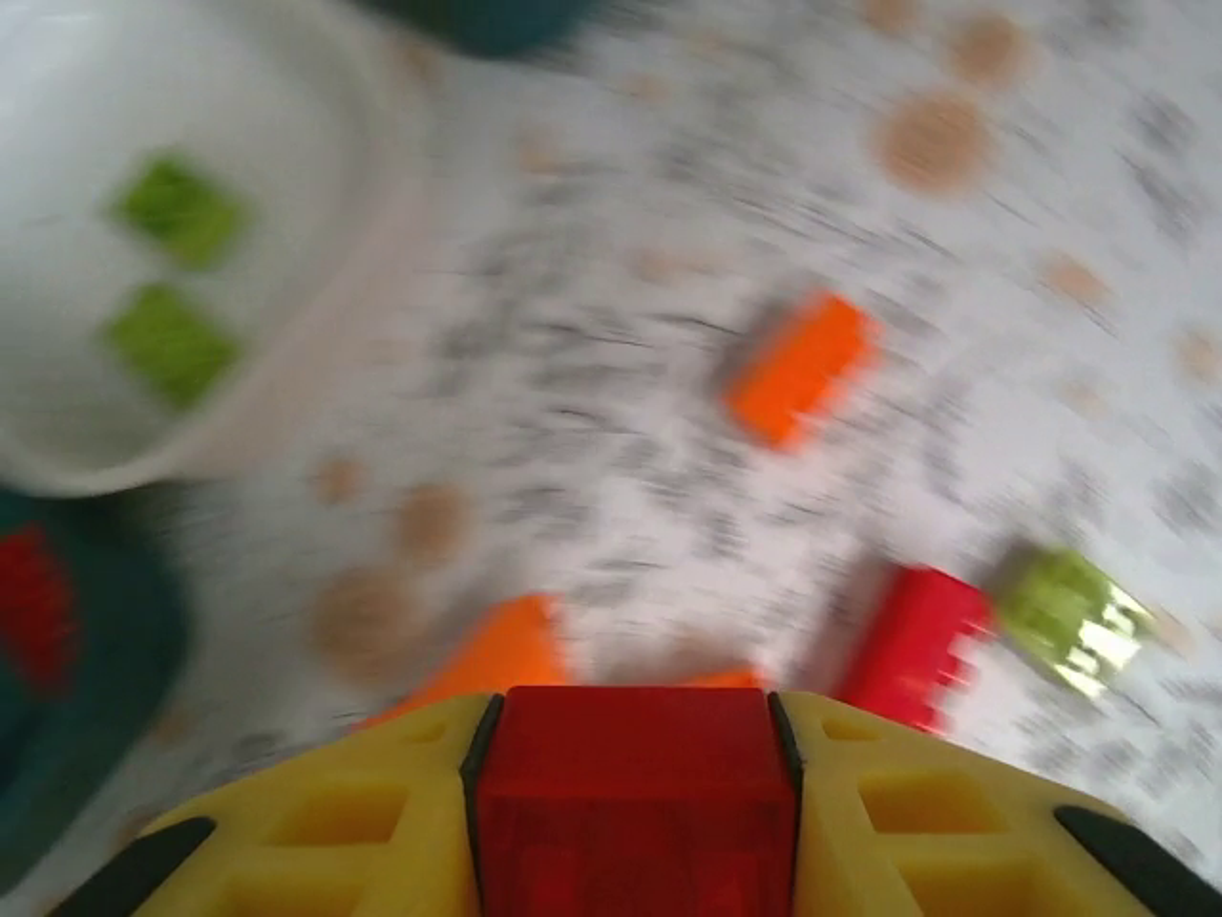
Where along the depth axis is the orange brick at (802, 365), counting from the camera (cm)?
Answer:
22.2 cm
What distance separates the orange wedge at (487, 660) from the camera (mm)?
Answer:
219 mm
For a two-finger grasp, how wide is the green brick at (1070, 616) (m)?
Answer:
0.039 m
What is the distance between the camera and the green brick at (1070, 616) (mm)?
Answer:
215 mm
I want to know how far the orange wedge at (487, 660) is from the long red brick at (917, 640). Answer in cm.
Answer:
12.3 cm
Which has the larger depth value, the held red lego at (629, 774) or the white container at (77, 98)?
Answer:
the white container
